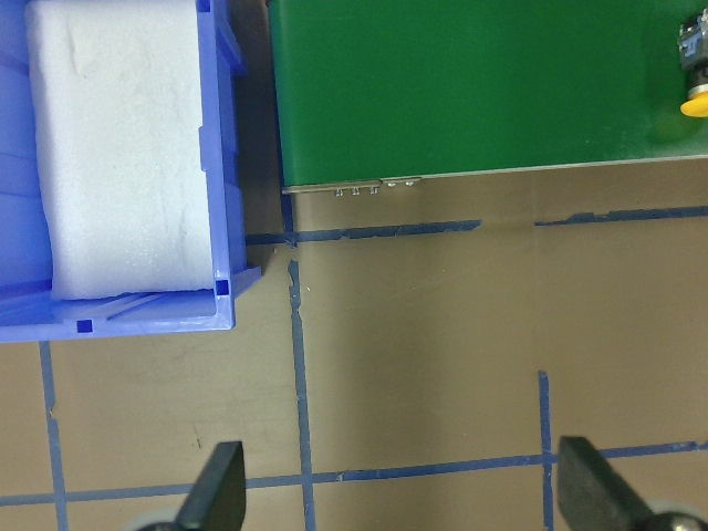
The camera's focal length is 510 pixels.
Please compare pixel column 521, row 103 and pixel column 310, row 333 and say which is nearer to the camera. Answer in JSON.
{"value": "pixel column 521, row 103"}
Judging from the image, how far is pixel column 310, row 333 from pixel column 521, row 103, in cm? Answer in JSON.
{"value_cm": 27.9}
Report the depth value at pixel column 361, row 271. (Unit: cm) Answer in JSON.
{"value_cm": 49.3}
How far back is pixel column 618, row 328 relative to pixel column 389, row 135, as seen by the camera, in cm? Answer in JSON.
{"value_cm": 9.1}
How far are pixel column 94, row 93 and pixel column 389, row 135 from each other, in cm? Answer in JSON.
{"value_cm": 25.8}
